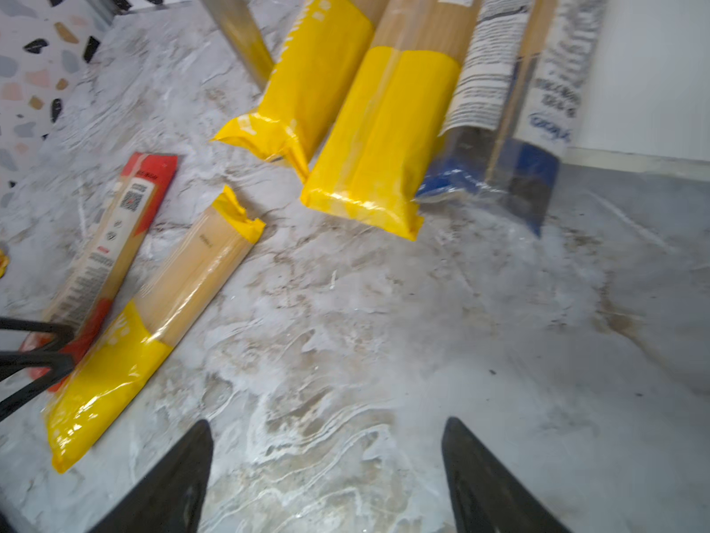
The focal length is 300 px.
- What's the distance from my viewpoint to the spot at (607,31), in centimetres?
- Estimated at 22.5cm.
- Please compare the spot at (279,115) and the spot at (550,305) and say which is nearer to the camera.
- The nearer one is the spot at (279,115).
- hey which is further back, the spot at (613,516) or the spot at (261,274)
- The spot at (261,274) lies farther out.
- The spot at (404,92) is how far from the camera, in centimetres?
- It's about 21.7cm away.
